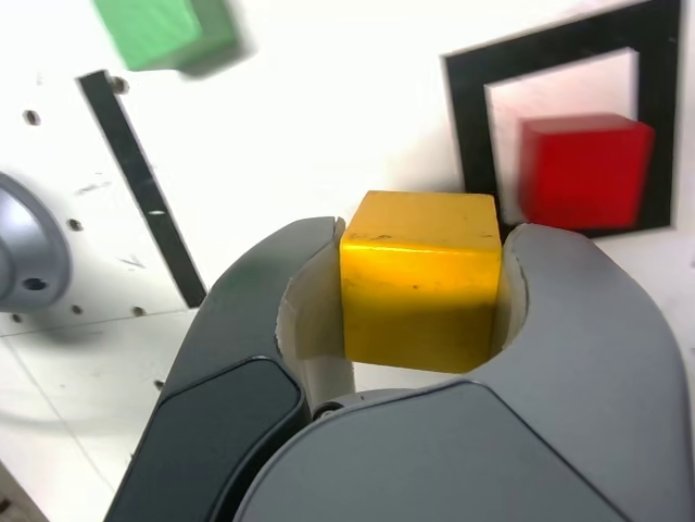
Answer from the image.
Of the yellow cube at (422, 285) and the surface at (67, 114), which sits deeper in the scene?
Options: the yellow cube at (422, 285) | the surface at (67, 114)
the surface at (67, 114)
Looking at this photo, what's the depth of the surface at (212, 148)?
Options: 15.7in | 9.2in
9.2in
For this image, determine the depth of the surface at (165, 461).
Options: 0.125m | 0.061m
0.061m
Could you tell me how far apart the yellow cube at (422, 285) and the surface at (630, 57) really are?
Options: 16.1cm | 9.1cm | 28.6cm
16.1cm
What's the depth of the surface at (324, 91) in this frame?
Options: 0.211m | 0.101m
0.211m
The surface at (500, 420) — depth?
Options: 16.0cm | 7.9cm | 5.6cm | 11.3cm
5.6cm
